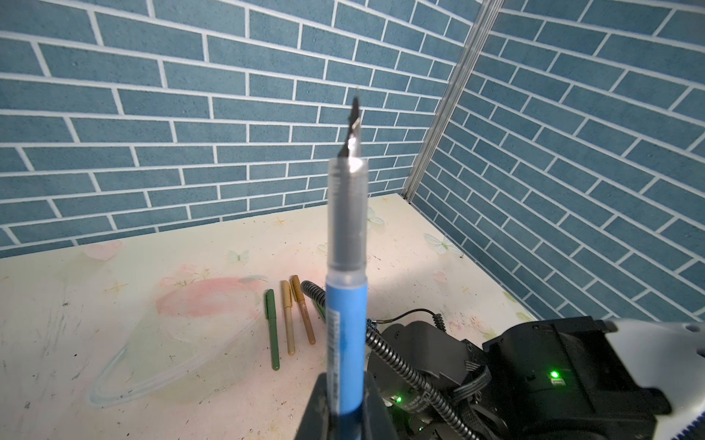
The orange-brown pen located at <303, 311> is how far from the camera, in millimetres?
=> 461 mm
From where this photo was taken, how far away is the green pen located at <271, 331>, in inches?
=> 16.6 in
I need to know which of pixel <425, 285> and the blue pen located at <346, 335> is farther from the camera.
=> pixel <425, 285>
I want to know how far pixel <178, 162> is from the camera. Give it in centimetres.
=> 45.9 cm
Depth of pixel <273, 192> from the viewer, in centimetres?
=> 61.7 cm
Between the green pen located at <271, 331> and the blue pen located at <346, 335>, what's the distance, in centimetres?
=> 39.1 cm
